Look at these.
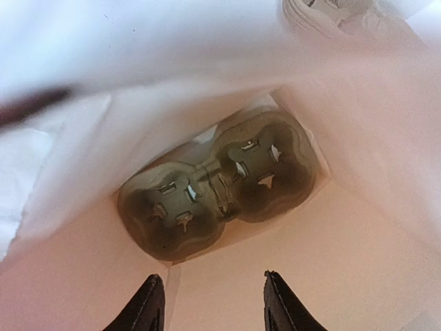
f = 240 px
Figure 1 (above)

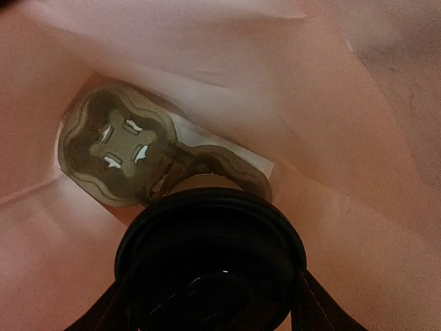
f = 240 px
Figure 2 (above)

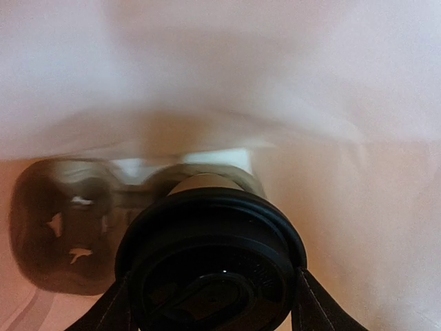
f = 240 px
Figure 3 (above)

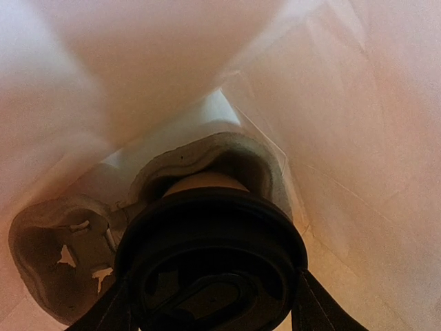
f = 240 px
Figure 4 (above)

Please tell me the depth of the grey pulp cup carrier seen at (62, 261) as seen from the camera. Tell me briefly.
6.5 inches or so.

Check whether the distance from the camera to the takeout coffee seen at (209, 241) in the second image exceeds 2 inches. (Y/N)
Y

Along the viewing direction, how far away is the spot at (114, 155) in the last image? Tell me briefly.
Roughly 6.8 inches.

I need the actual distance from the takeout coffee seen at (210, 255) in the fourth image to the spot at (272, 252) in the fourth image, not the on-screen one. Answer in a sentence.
It comes to 0.9 inches.

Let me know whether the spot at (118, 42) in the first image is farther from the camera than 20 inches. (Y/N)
N

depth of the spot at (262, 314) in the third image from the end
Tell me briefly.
Close to 3.5 inches.

